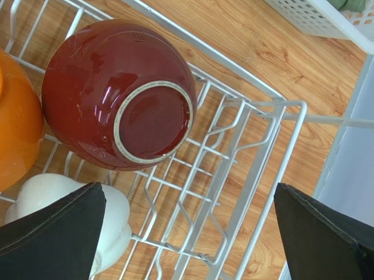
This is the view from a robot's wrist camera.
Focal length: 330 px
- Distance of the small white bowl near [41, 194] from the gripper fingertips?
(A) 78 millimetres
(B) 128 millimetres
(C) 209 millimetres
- B
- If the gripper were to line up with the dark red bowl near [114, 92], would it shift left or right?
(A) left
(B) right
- A
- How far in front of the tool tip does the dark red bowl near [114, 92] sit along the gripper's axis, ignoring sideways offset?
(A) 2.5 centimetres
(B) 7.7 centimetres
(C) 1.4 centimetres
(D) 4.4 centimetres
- B
